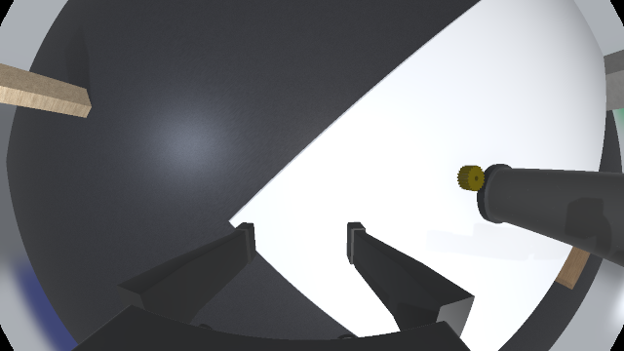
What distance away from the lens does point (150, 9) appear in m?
0.834

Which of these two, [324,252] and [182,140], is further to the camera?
[182,140]

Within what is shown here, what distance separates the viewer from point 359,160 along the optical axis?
24.7 cm

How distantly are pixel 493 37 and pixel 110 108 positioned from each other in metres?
1.704

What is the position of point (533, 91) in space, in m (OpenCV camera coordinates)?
(0.438, -0.167, 0.237)

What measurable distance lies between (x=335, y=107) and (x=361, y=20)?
489 millimetres

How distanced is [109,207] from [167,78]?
0.851m

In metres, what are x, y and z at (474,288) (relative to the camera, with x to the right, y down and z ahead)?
(0.274, 0.190, 0.255)

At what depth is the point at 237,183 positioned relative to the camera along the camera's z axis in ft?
2.882

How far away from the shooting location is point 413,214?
24.9cm

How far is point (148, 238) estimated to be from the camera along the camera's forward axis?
2.943 feet

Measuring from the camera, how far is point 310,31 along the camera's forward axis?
0.844 metres

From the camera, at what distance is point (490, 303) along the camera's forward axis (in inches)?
10.10

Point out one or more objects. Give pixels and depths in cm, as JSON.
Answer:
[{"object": "gear", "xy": [471, 177], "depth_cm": 22.3}]

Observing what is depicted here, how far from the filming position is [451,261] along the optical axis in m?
0.252

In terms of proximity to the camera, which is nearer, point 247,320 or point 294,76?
point 294,76

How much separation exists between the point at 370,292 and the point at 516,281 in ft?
1.102
